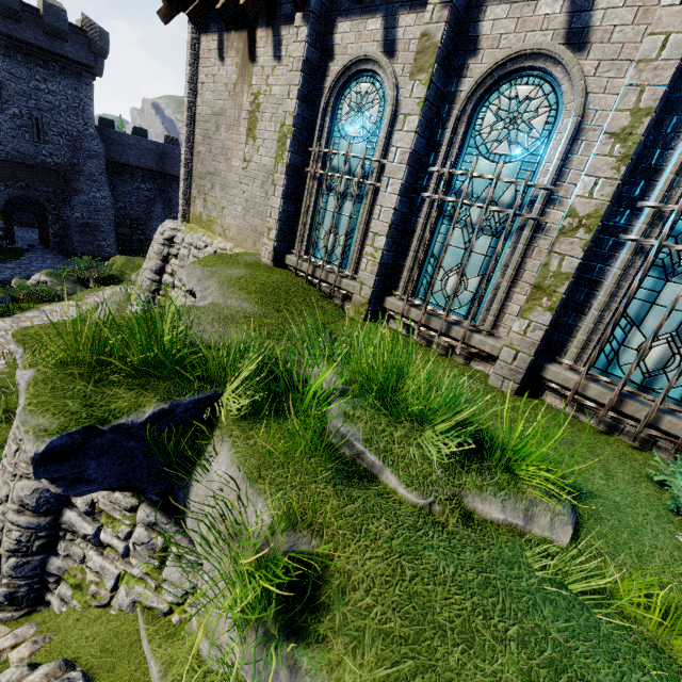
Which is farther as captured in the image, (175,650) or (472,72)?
(472,72)

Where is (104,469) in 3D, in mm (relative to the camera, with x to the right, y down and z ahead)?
(-1982, 1078, 2863)

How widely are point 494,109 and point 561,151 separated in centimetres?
132

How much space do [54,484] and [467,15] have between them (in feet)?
25.8

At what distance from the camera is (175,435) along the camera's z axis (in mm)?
3305

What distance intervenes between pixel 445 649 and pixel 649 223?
5172 millimetres

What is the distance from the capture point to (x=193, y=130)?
33.4 ft

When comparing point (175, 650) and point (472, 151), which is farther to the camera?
point (472, 151)

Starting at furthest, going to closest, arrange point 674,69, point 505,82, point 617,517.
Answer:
point 505,82
point 674,69
point 617,517

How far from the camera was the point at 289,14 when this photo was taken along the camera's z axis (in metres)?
7.36

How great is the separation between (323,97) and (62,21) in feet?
101

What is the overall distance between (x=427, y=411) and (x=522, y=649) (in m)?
1.87

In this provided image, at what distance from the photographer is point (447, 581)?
2.39 meters

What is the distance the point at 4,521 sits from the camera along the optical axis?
4238 millimetres

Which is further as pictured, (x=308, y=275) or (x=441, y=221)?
(x=308, y=275)

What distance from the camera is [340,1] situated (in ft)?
21.5

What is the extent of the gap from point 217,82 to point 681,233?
1065 centimetres

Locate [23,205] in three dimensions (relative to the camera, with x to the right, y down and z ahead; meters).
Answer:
(-25.76, -11.04, 27.70)

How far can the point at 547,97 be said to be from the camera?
4867 millimetres

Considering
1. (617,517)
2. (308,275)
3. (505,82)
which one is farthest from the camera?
(308,275)

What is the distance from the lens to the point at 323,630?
211cm

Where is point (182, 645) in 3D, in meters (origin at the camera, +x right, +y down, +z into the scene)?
(-1.68, 3.23, 3.62)

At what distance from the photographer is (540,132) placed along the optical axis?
4980 mm
